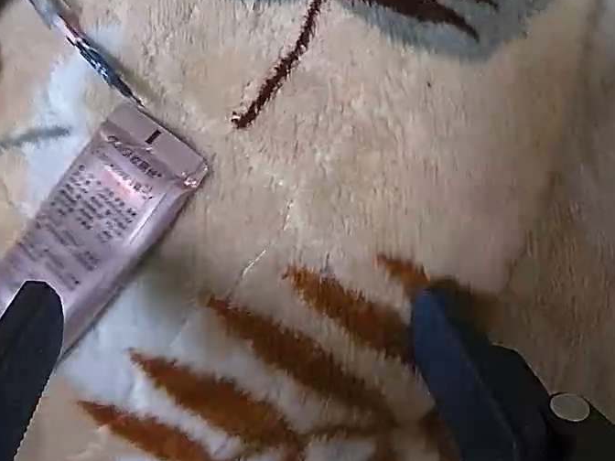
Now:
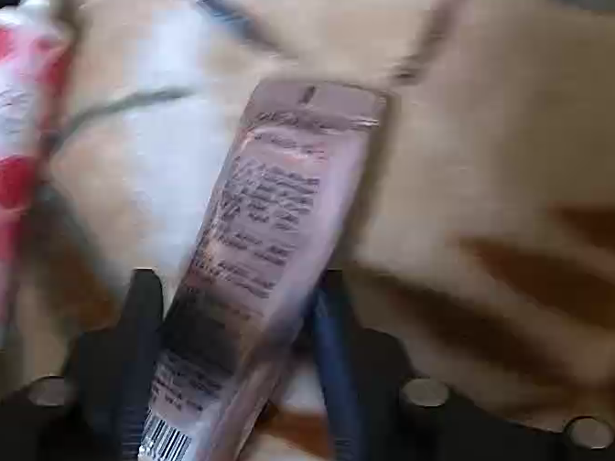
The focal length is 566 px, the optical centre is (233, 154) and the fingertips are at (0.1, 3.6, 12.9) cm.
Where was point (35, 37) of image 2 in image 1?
out of view
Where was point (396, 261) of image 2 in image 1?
[223, 287]
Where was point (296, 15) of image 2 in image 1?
[159, 63]
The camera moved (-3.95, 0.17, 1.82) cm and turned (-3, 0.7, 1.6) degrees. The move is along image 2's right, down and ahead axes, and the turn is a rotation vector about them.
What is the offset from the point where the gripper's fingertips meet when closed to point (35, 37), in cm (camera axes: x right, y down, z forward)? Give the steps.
In image 1: out of view, so can't triangulate
Depth ~ 14.7 cm
Right of the camera ~ -5.5 cm
Down from the camera ~ -3.2 cm
Offset = (right, down, depth) - fingertips = (-5.5, -3.2, 14.7) - (0.1, 3.6, 12.9) = (-5.6, -6.8, 1.8) cm
Is that point where the fingertips would close? no
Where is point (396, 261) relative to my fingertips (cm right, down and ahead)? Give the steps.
In image 1: (223, 287)
Lens distortion: small
Corrected for the turn = (223, 287) rotated by (3, -0.7, -1.6) degrees = (219, 256)
Parallax in x = 219 - 396 = -177 px
Pixels from centre = 219 - 233 = -14 px
Depth = (focal length * move right - pixels from centre * move ahead) / parallax = (566 * (-3.95) - (-14) * 1.82) / (-177) = (-2235.7 - (-25.48)) / (-177) = -2210.22 / (-177) = 12.5 cm
Right of the camera ~ 3.8 cm
Down from the camera ~ 2.5 cm
Offset = (right, down, depth) - fingertips = (3.8, 2.5, 12.5) - (0.1, 3.6, 12.9) = (3.7, -1.1, -0.4) cm
Is that point where the fingertips would close? maybe
